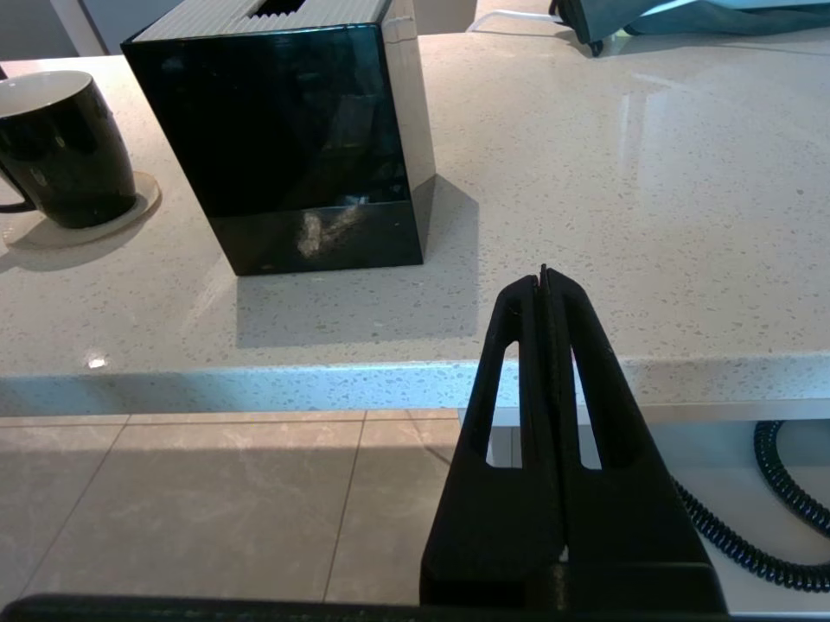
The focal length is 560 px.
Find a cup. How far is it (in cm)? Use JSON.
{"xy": [37, 123], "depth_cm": 37.2}
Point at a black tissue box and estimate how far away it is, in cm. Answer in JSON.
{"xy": [290, 102], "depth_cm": 29.4}
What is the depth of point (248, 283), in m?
0.366
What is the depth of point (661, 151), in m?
0.460
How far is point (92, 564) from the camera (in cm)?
115.6
